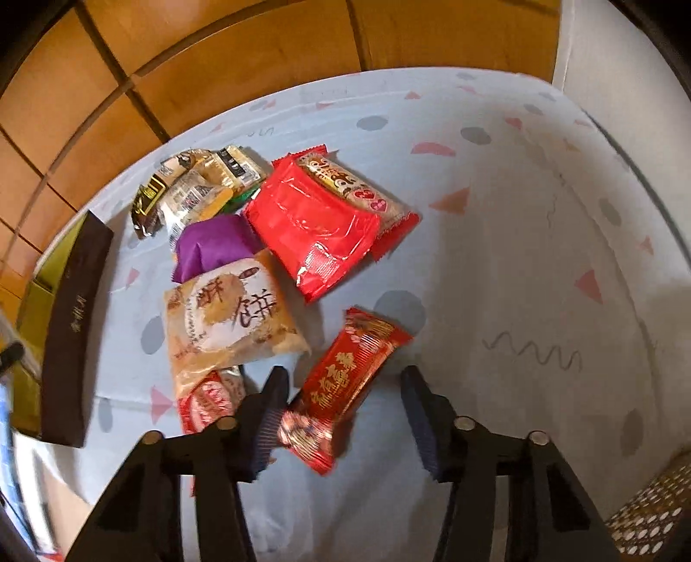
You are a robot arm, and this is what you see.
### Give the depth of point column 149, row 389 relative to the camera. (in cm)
It's roughly 14.9 centimetres from the lens.

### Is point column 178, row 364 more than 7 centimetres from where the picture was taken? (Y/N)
Y.

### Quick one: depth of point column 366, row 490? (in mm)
That's 105 millimetres.

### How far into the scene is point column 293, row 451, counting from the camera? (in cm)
That's 10.8 centimetres.

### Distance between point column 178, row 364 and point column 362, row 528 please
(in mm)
The distance is about 129 millimetres.

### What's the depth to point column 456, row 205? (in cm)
About 16.2 centimetres from the camera.

